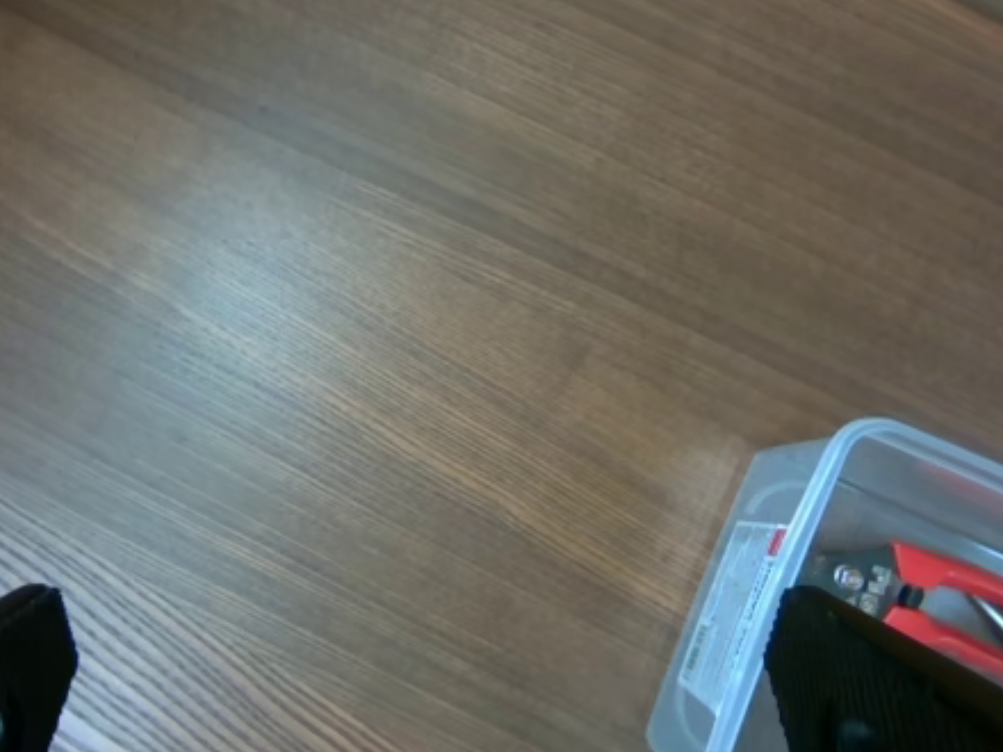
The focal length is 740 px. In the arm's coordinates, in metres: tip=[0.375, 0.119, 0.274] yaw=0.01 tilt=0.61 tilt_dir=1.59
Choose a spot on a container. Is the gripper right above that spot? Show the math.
Container: at (965, 513)
Spot straight below the gripper: (429, 510)
Gap right in the picture ≈ 0.272 m
Gap up in the picture ≈ 0.000 m
Picture right, in the arm's axes = (cos(yaw), sin(yaw)) = (cos(0.01), sin(0.01)) = (1.000, 0.010)
Picture up, in the arm's axes = (-sin(yaw), cos(yaw)) = (-0.010, 1.000)
Move = gap right * picture right + gap up * picture up = 0.272 * (1.000, 0.010) + 0.000 * (-0.010, 1.000) = (0.272, 0.003) m
New position = tip + move = (0.375, 0.119) + (0.272, 0.003) = (0.647, 0.122) m
Length of the move = sqrt(0.272^2 + 0.003^2) = 0.272 m
Lined up (within 0.02 m)? 0.272 >= 0.02, so no
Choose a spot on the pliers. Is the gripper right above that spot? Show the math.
Pliers: at (878, 577)
Spot straight below the gripper: (429, 510)
Gap right in the picture ≈ 0.219 m
Gap up in the picture ≈ -0.030 m
Picture right, in the arm's axes = (cos(yaw), sin(yaw)) = (cos(0.01), sin(0.01)) = (1.000, 0.010)
Picture up, in the arm's axes = (-sin(yaw), cos(yaw)) = (-0.010, 1.000)
Move = gap right * picture right + gap up * picture up = 0.219 * (1.000, 0.010) + (-0.030) * (-0.010, 1.000) = (0.219, -0.028) m
New position = tip + move = (0.375, 0.119) + (0.219, -0.028) = (0.594, 0.091) m
Length of the move = sqrt(0.219^2 + (-0.028)^2) = 0.221 m
Lined up (within 0.02 m)? 0.221 >= 0.02, so no
